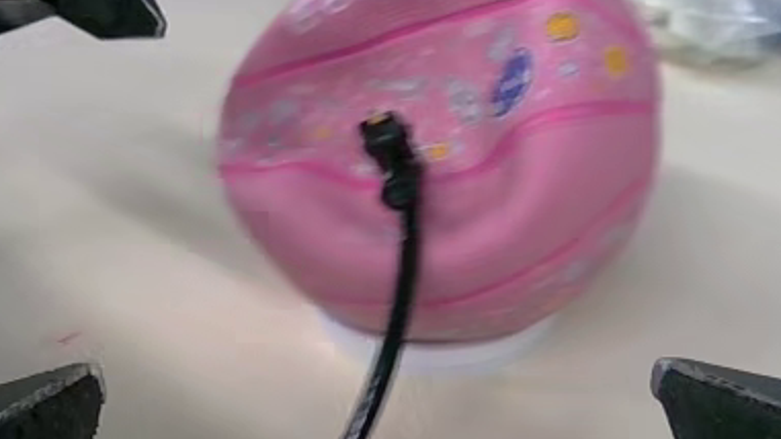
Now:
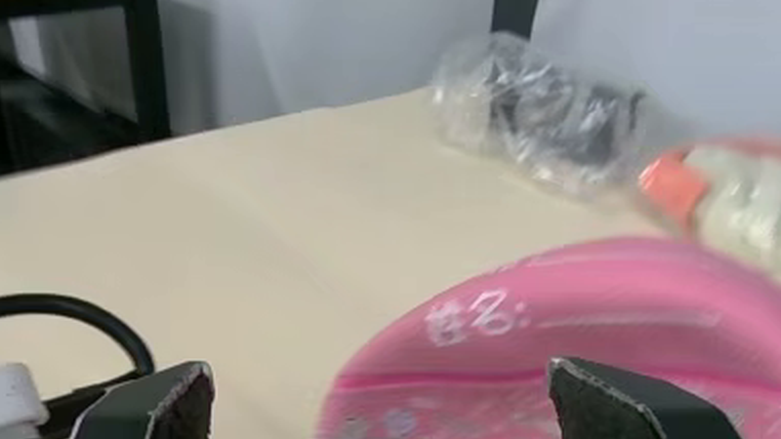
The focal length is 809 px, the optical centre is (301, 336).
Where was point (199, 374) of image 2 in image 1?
on the gripper
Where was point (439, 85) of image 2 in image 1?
out of view
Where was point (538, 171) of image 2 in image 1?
out of view
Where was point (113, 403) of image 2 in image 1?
on the gripper
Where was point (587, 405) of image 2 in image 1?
on the gripper
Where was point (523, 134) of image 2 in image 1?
out of view
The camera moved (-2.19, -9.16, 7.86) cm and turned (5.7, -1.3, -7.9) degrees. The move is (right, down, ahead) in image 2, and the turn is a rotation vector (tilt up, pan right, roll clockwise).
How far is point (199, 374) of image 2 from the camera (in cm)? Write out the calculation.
In image 1: it moves with the camera, so can't triangulate
Depth by eye ≈ 9.2 cm
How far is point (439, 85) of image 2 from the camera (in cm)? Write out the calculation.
In image 1: out of view, so can't triangulate
Depth by eye ≈ 76.3 cm
